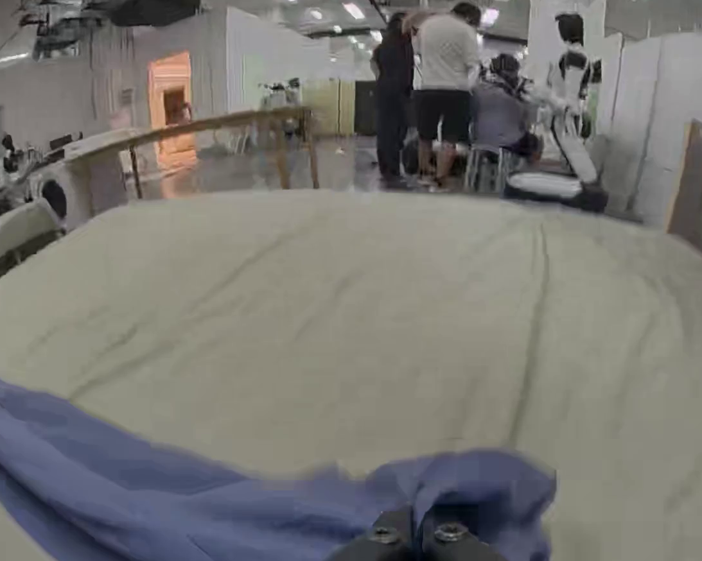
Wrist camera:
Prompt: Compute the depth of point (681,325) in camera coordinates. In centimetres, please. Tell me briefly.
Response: Maybe 38 centimeters.

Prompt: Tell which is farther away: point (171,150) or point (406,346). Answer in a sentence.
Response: My answer is point (171,150).

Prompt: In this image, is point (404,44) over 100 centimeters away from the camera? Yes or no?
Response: yes

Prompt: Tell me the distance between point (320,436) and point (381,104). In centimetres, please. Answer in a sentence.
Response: That's roughly 298 centimeters.

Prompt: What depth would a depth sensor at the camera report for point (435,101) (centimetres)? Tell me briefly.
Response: Depth: 267 centimeters.

